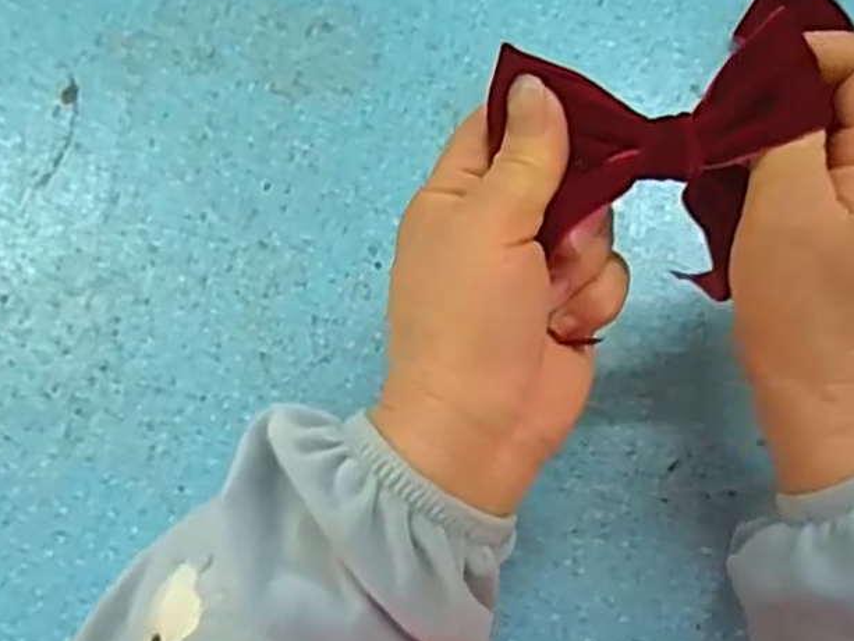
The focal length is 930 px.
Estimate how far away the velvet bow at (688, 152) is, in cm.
28.2
